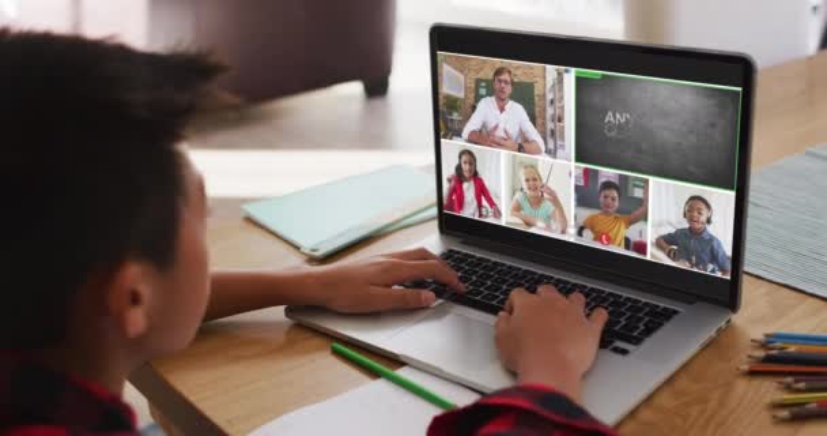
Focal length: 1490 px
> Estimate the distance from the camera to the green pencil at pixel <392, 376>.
It's 1.3 m away.
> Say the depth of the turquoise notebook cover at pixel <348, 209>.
About 1.7 m.
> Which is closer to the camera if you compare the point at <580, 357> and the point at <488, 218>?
Should be the point at <580, 357>.
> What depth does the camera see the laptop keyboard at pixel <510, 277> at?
1.5 m.
